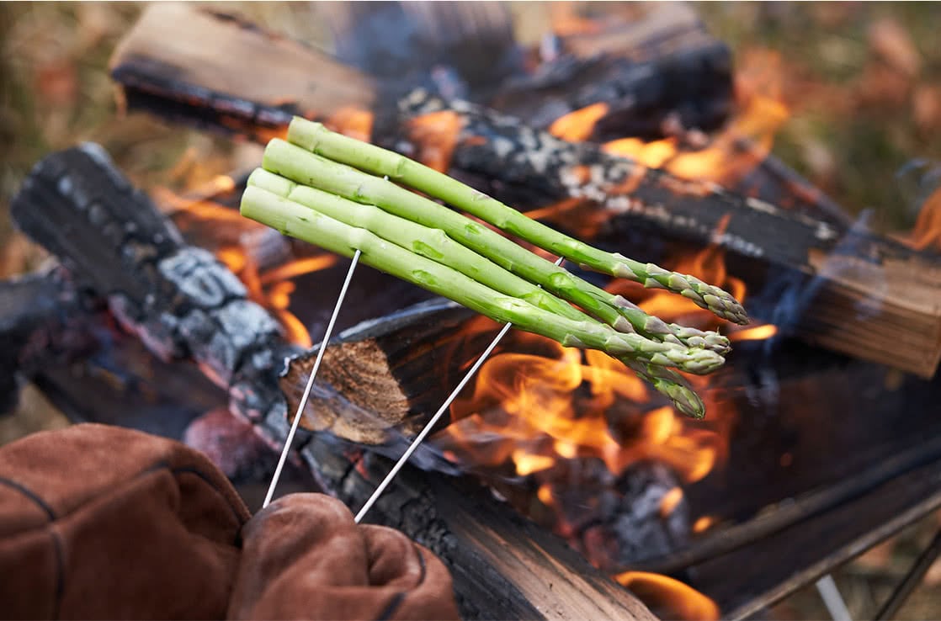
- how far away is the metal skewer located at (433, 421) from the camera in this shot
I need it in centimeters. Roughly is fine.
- 44 centimetres.
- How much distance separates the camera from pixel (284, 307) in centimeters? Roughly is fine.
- 56 centimetres.
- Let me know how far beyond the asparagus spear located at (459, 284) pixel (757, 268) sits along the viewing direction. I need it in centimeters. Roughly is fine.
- 7 centimetres.
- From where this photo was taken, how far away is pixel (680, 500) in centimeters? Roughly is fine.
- 56 centimetres.
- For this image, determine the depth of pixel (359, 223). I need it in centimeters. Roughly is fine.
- 47 centimetres.
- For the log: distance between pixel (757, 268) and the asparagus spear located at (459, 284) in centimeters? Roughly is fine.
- 15 centimetres.
